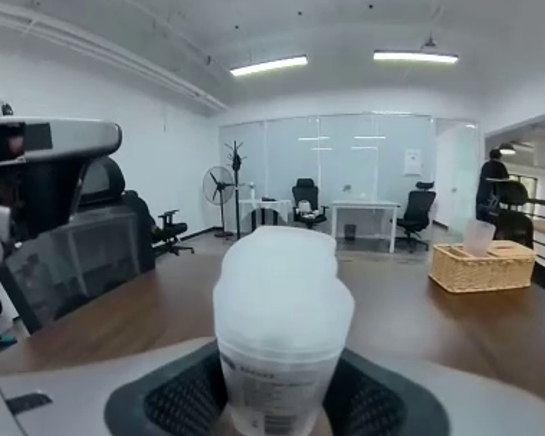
Q: Which is further into the scene, the spot at (170,194) or the container at pixel (281,327)?
A: The spot at (170,194) is more distant.
Q: Which is further into the scene, the spot at (260,361) or the spot at (148,166)?
A: The spot at (148,166) is more distant.
Q: Which is further into the scene, the spot at (453,251) or the spot at (107,134)?
A: The spot at (453,251) is more distant.
Q: Which is further into the scene, the spot at (127,268) or the spot at (242,46)?
A: The spot at (242,46) is more distant.
Q: What is the direct line distance between the container at pixel (281,327) and the spot at (260,361)?
A: 17 millimetres or so.
